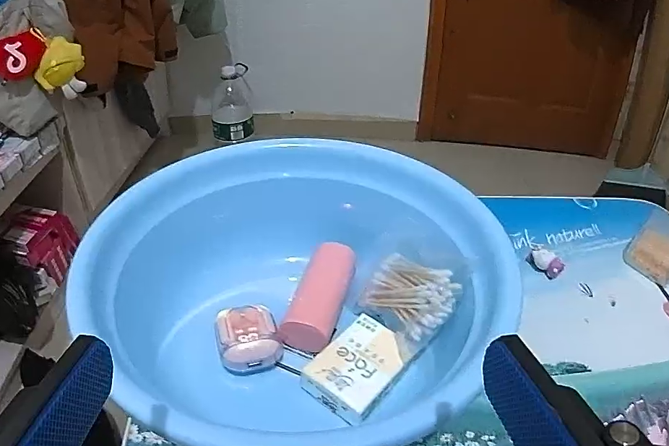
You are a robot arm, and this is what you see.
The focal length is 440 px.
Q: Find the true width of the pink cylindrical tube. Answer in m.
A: About 0.034 m across.
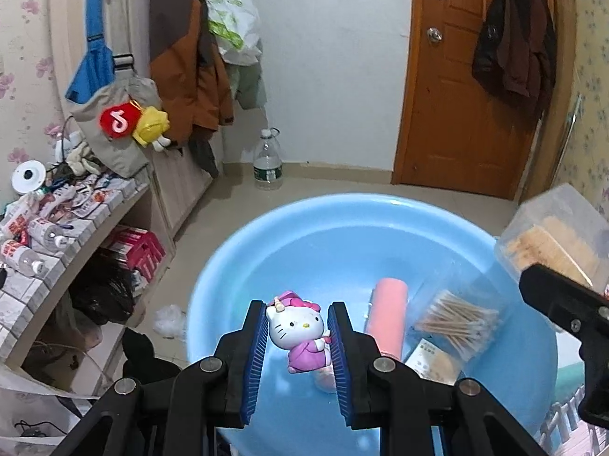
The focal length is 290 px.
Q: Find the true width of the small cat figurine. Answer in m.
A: About 0.023 m across.
